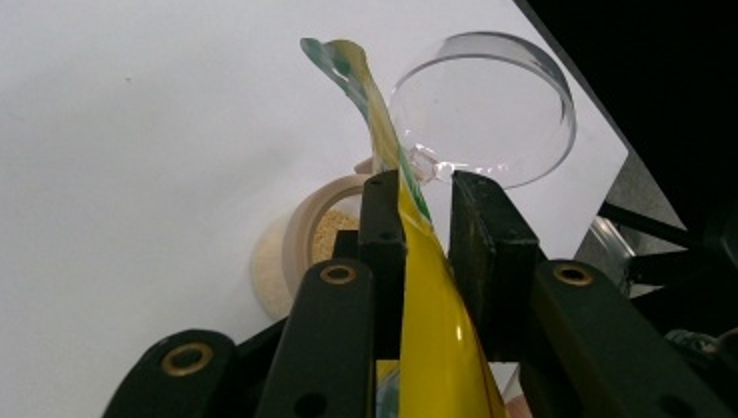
What is the true 3D distance from pixel x=167, y=61 to pixel x=287, y=149, in mm?

approx. 92 millimeters

Is pixel x=463, y=397 or pixel x=343, y=29 the nearer one?

pixel x=463, y=397

I need the actual distance from pixel x=343, y=29 to pixel x=463, y=397, not the on-screen one. Report lengths in mm.

approx. 319 millimeters

Which one's nearer, pixel x=131, y=235 or pixel x=447, y=97?

pixel x=447, y=97

is pixel x=445, y=355 further away than 53 millimeters from cam

yep

How much is the distance from pixel x=445, y=355 to pixel x=131, y=235, in mm?

approx. 227 millimeters

depth of pixel x=287, y=149
Report lengths in mm.

approx. 300 millimeters

